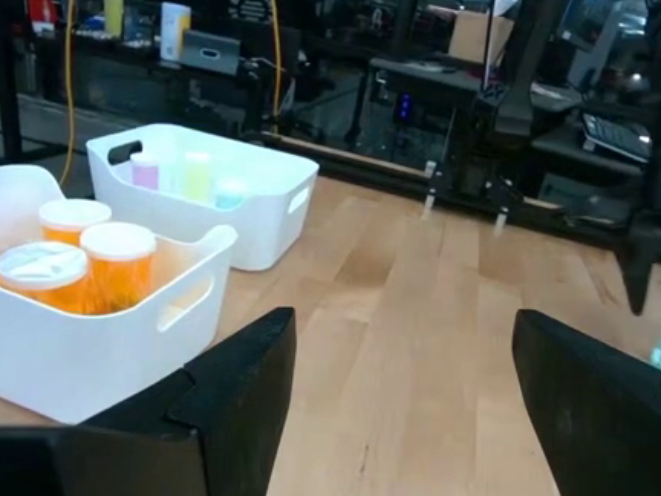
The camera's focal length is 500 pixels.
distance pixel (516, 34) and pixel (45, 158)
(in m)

Approximately 2.668 metres

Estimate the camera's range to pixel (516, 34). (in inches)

Approximately 24.6 inches

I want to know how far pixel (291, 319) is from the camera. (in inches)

Approximately 4.1 inches

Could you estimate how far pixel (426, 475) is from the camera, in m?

Approximately 0.290 metres

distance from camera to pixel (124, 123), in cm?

Approximately 311.0 centimetres

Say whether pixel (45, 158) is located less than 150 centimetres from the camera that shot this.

No

